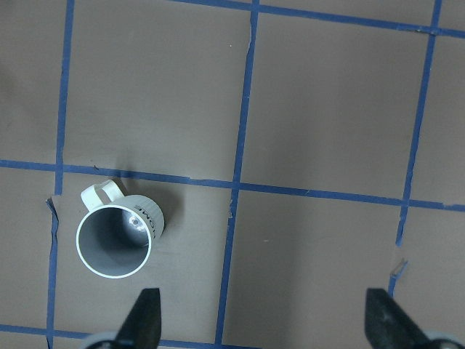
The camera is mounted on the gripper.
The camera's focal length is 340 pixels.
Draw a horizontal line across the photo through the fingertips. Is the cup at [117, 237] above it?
yes
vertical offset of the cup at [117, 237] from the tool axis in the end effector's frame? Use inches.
down by 1.9
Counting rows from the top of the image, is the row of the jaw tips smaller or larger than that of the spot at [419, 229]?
larger
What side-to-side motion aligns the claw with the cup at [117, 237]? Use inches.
left by 6.4
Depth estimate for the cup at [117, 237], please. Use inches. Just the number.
16.9
